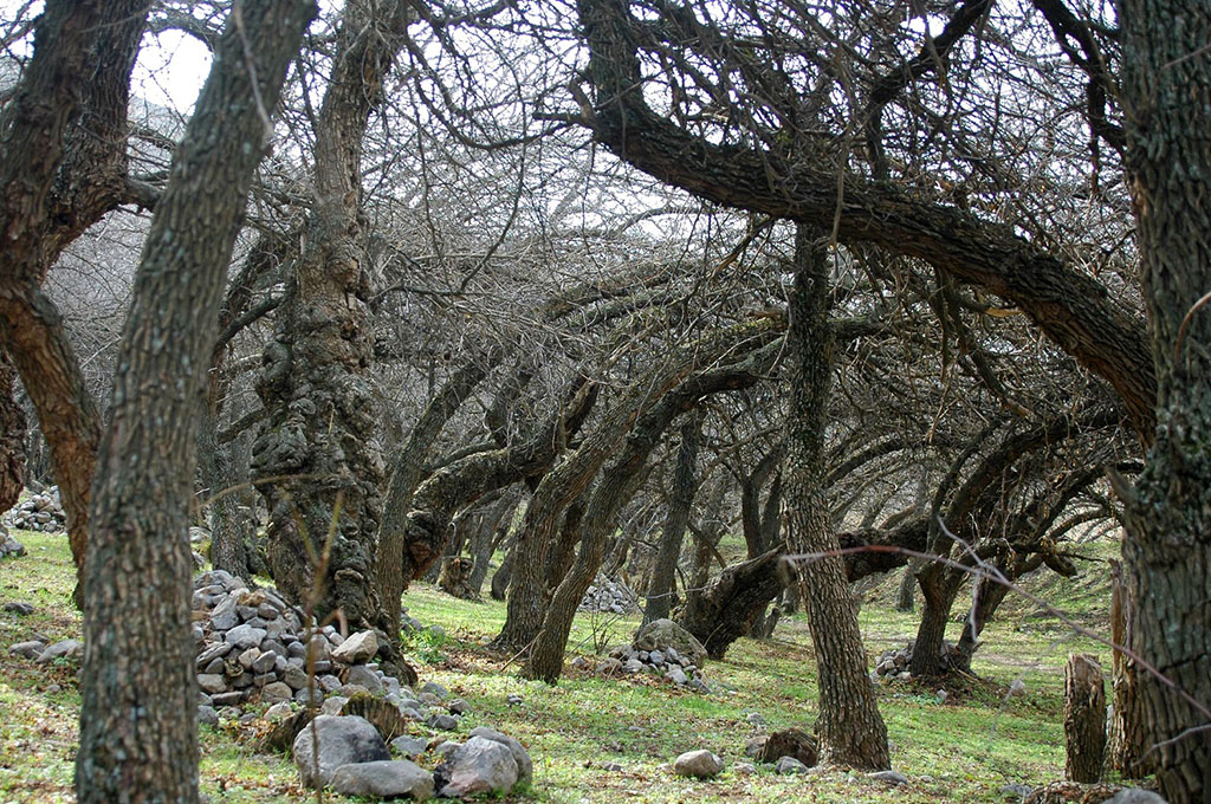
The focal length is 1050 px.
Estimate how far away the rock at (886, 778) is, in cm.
607.8
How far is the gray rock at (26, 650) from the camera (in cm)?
703.9
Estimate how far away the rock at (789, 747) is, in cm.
658.2
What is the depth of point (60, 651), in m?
6.957
